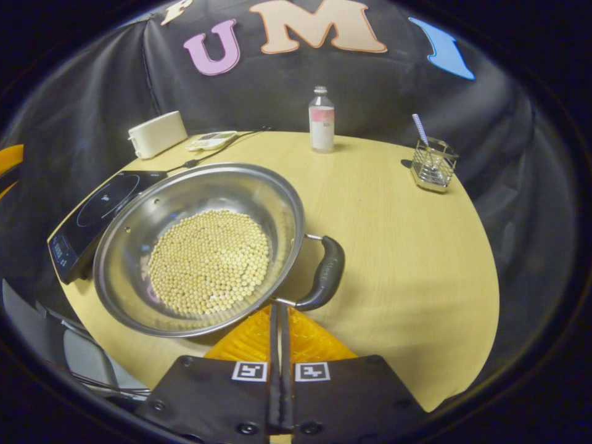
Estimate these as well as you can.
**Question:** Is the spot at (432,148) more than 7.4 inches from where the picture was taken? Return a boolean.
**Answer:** True

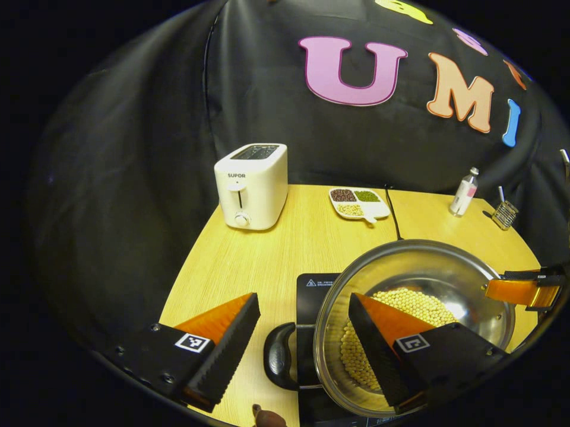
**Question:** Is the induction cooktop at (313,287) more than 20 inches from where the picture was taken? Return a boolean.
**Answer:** False

